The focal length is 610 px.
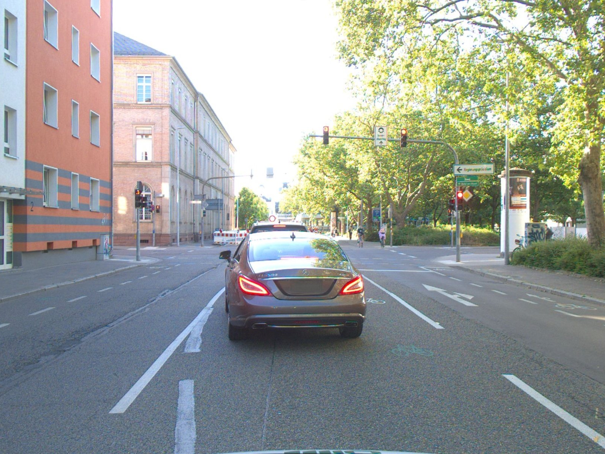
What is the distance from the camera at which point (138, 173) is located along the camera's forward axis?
151 ft

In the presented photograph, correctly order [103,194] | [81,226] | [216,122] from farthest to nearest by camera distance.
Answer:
1. [216,122]
2. [103,194]
3. [81,226]

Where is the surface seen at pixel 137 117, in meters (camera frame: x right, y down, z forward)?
(-12.46, -7.87, 45.93)

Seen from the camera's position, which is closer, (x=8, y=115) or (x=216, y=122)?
(x=8, y=115)

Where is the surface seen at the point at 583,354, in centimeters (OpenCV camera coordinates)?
(354, 153, 771)

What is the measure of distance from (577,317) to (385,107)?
138 ft

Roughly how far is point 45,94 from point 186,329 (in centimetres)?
1610

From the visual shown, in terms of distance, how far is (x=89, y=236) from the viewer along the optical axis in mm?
25702

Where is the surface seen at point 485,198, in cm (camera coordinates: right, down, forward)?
(1838, -278, 6137)

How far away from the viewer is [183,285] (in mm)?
16485

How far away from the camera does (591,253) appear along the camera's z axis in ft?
60.4

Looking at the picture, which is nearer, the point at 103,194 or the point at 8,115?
the point at 8,115

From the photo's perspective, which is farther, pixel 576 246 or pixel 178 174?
pixel 178 174

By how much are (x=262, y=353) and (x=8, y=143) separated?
49.2ft

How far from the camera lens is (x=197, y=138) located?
191 feet

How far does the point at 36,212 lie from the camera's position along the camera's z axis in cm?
2033

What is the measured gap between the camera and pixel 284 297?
24.6 feet

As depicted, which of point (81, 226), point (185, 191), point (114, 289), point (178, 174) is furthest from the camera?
point (185, 191)

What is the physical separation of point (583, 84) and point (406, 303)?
32.4 feet

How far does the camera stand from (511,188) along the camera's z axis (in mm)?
30188

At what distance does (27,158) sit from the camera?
777 inches

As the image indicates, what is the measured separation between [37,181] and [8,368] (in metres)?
14.9

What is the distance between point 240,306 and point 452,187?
56.8 m
